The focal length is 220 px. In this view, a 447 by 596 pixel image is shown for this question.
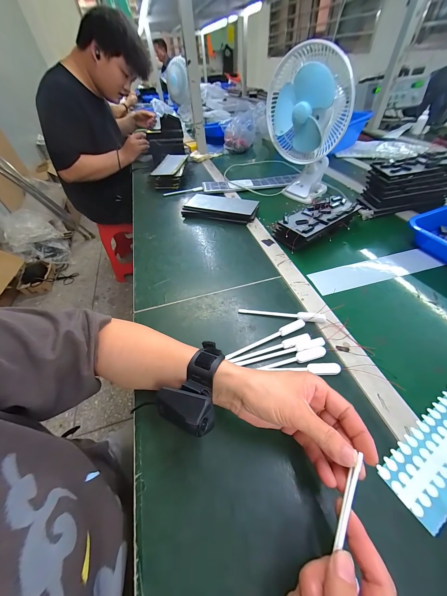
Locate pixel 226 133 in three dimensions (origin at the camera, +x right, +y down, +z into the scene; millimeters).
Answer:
(14, -772, 1019)

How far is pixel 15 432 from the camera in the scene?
197mm

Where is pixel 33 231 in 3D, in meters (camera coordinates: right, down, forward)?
(-1.320, -0.465, 1.511)

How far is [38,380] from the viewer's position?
0.217 meters

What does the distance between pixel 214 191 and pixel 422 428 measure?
28.39 inches

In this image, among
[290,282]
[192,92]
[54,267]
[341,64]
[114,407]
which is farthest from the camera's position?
[54,267]

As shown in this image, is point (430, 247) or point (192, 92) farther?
point (192, 92)

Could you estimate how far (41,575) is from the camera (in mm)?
163

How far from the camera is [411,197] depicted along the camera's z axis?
0.539 m

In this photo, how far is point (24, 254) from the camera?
150.4cm

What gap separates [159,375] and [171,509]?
13.4 cm

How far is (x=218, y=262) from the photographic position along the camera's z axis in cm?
48.0

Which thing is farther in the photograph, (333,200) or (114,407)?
(114,407)

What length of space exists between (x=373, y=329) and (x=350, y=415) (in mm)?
201

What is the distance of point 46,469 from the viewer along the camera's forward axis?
0.697 feet

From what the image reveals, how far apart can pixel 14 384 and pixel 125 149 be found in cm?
107.8

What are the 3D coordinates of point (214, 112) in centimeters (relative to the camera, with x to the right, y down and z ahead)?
(-6.5, -132.7, 155.5)

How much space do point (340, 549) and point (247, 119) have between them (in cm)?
123.9

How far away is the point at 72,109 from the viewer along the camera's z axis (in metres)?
0.886

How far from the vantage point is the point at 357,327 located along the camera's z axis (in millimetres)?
359

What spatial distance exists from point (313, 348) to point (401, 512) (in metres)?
0.181

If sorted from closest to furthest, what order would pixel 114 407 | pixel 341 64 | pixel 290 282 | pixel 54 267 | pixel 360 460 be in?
pixel 360 460, pixel 290 282, pixel 341 64, pixel 114 407, pixel 54 267

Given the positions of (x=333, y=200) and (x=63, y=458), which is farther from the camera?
(x=333, y=200)
